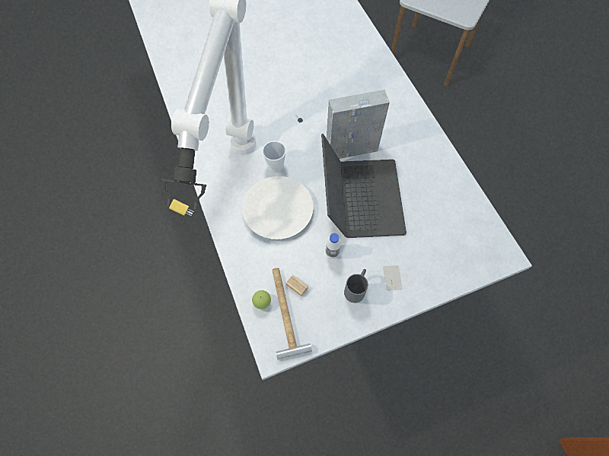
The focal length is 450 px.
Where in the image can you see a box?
(356, 123)

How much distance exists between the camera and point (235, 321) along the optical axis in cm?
223.7

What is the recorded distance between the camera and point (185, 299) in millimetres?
2285

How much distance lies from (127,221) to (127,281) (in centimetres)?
34.6

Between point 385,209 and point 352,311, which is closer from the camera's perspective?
point 352,311

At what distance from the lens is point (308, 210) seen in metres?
1.61

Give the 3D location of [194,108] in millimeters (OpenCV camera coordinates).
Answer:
(-308, -335, 1273)

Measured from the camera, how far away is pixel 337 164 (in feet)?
5.41

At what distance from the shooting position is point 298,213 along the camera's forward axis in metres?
1.62

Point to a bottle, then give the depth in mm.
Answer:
(333,246), 1466 mm

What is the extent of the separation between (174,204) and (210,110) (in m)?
0.67

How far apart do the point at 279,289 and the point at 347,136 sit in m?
0.58

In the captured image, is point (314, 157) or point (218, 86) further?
point (218, 86)

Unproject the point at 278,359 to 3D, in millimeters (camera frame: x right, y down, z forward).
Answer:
(-81, 406, 1400)

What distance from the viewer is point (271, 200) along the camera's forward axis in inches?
64.82

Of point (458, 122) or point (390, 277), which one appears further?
point (458, 122)

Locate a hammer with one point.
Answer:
(287, 322)

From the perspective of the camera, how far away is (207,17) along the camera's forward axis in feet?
6.72

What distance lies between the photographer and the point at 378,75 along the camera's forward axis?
1897mm

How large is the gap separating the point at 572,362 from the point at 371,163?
141.2 centimetres

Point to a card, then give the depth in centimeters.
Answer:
(392, 277), 152.3 centimeters
